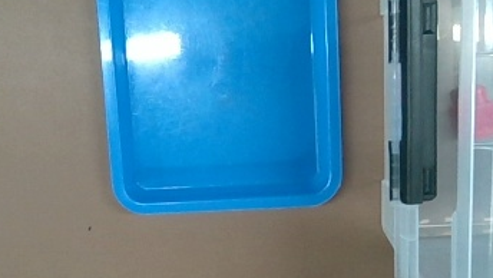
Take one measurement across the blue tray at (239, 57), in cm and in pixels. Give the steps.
Physical size ≈ 26.4 cm
Edges: (102, 65), (337, 52)
Size in pixels = √((337 - 102)² + (65 - 52)²) = 235 px
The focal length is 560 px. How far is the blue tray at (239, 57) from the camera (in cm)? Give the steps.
Depth = focal length × physical size / size in pixels = 560 × 26.4 / 235 = 62.9 cm
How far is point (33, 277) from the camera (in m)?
0.691
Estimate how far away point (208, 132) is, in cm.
65.7
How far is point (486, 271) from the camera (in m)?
0.504
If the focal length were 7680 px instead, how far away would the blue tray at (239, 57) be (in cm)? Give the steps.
Depth = focal length × physical size / size in pixels = 7680 × 26.4 / 235 = 862.8 cm
